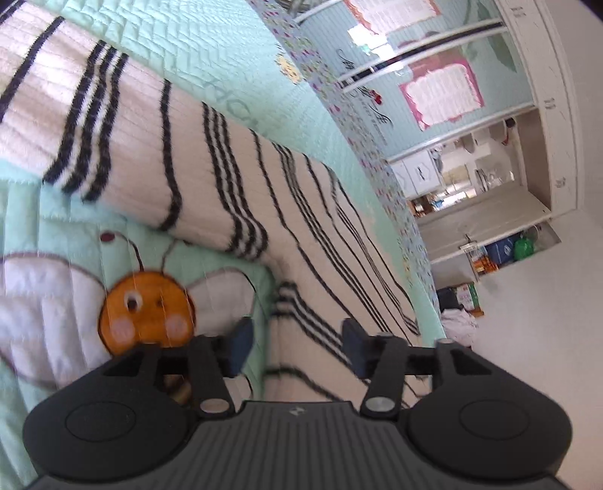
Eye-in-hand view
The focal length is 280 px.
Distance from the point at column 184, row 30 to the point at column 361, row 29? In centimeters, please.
Around 203 cm
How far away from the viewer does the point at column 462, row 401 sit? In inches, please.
Around 2 in
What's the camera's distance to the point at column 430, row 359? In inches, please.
Around 3 in
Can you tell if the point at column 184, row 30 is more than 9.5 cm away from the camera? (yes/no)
Yes
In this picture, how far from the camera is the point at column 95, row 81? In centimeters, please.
Around 9 cm
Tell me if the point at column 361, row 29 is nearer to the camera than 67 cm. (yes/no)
No
